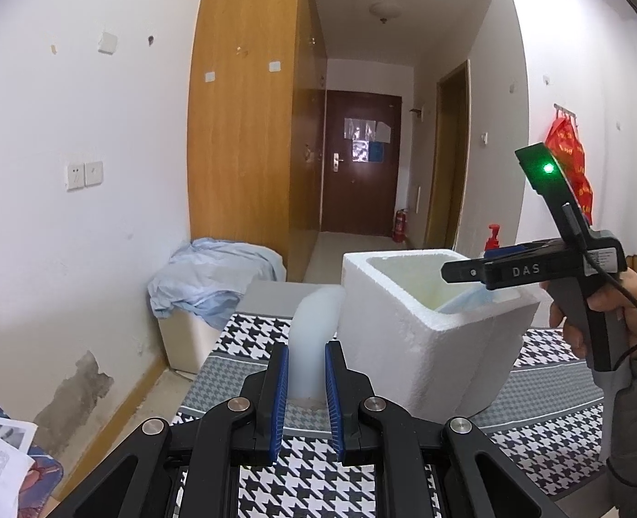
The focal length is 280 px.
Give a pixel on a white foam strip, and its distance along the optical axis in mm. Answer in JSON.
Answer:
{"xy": [312, 325], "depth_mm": 129}

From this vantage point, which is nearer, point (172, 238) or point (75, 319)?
point (75, 319)

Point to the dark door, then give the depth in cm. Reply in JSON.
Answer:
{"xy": [361, 164], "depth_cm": 376.4}

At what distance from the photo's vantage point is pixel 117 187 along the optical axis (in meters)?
0.876

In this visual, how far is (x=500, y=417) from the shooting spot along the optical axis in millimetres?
270

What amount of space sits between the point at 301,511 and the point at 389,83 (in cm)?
428.2

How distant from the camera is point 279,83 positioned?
124.1 cm

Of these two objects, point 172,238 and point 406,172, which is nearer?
point 172,238

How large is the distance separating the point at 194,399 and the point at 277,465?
138 mm

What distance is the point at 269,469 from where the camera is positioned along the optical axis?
21.9 cm

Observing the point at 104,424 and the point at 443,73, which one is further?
the point at 443,73

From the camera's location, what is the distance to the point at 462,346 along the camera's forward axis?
199 millimetres

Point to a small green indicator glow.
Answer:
[547,169]

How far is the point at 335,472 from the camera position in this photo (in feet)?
0.722

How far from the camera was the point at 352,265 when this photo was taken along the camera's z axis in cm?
31.1

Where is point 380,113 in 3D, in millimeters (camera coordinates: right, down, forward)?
(879, -2025, 3494)

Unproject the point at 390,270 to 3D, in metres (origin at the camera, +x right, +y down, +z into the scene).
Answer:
(0.090, 0.014, 0.347)

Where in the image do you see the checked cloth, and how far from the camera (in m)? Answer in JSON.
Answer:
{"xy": [303, 476], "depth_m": 0.214}

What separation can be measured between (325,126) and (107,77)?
328.7cm

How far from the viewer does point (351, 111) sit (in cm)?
351.9

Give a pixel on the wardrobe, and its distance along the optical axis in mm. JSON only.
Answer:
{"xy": [248, 141], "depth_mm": 1358}

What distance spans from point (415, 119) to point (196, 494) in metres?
4.060
